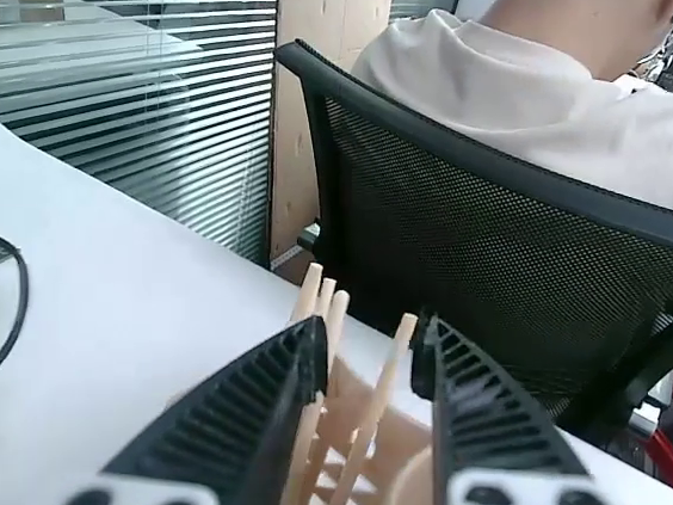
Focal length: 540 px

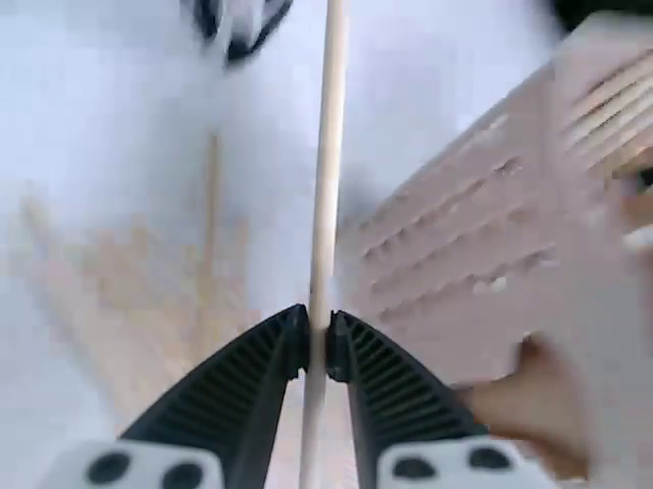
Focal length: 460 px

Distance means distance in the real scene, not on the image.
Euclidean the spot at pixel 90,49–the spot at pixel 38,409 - 7 inches
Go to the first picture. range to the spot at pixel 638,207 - 14 inches
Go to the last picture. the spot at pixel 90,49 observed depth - 10 inches
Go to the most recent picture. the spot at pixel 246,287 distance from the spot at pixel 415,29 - 9 inches
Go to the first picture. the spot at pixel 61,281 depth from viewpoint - 17 inches
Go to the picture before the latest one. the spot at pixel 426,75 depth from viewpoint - 19 inches
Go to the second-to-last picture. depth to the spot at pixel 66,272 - 17 inches
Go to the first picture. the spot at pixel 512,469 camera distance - 3 inches
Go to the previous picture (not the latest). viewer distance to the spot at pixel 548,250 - 17 inches
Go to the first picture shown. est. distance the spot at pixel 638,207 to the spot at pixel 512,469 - 14 inches
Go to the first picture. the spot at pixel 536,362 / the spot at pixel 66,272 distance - 18 inches
